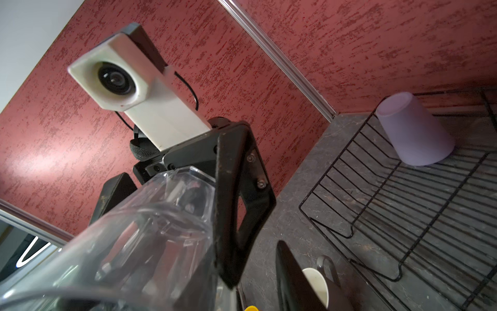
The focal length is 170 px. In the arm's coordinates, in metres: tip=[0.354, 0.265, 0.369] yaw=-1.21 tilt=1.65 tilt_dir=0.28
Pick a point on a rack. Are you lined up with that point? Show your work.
Rack: pixel (408, 220)
Where the gripper would land, going straight down: (243, 251)
Gap right in the image ≈ 0.097 m
Gap up in the image ≈ 0.202 m
Image right, in the arm's axes = (cos(yaw), sin(yaw)) = (cos(-1.21), sin(-1.21)) = (0.353, -0.936)
Image up, in the arm's axes = (-sin(yaw), cos(yaw)) = (0.936, 0.353)
Move = gap right × image right + gap up × image up = 0.097 × (0.353, -0.936) + 0.202 × (0.936, 0.353) = (0.223, -0.019) m
New position = tip + move = (0.354, 0.265) + (0.223, -0.019) = (0.577, 0.246) m
Distance to move = √(0.223² + (-0.019)²) = 0.224 m
Lined up (within 0.02 m)? 0.224 ≥ 0.02, so no
